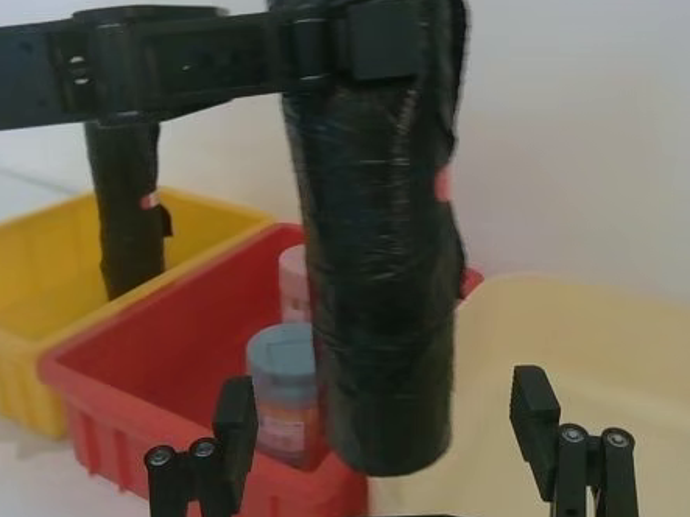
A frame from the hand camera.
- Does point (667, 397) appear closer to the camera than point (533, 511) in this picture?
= No.
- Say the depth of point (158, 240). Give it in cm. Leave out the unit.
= 48.1
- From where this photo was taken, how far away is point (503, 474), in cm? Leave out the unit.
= 35.7
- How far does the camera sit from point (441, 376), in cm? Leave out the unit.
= 18.9
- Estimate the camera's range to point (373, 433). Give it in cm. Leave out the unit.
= 18.8
